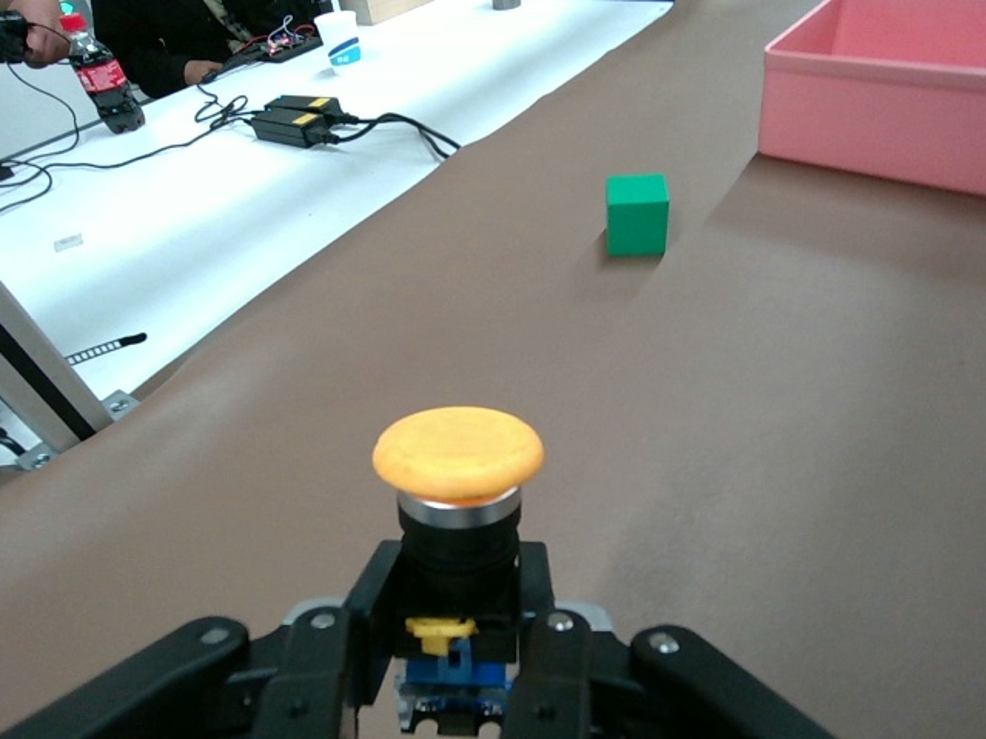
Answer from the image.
Prompt: The green cube @ <638, 200>: how wide? Give it in m. Round it. Answer in JSON.
Response: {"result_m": 0.05}

